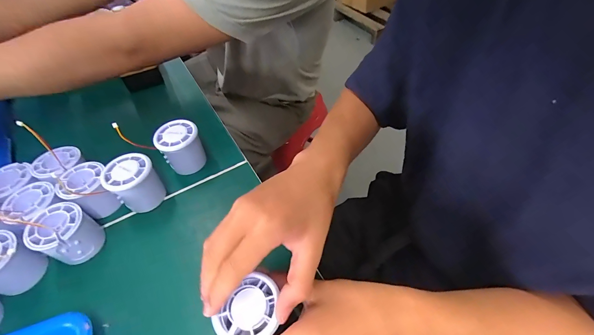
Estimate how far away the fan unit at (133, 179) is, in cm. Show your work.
Opposite edges: (118, 156), (147, 212)
Actual size ≈ 8.0 cm
Apparent size = √((147 - 118)² + (212 - 156)²) = 63 px
Focal length ≈ 280 px
Depth = focal length · actual size / apparent size = 280 · 8.0 / 63 = 35.6 cm
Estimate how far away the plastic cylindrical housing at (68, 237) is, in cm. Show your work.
Opposite edges: (32, 217), (103, 246)
Actual size ≈ 8.7 cm
Apparent size = √((103 - 32)² + (246 - 217)²) = 77 px
Depth = focal length · actual size / apparent size = 280 · 8.7 / 77 = 31.6 cm
